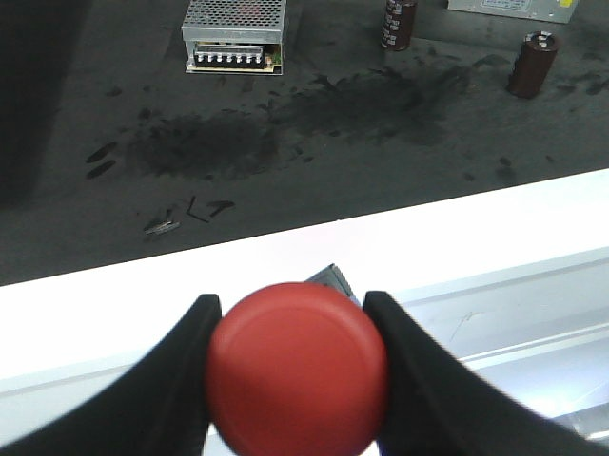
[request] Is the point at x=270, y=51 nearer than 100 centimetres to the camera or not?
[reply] yes
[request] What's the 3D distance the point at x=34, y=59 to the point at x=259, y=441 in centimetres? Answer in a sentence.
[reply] The Euclidean distance from the point at x=34, y=59 to the point at x=259, y=441 measures 51.7 centimetres.
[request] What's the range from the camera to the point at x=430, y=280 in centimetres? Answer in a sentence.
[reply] The distance from the camera to the point at x=430, y=280 is 30.3 centimetres.
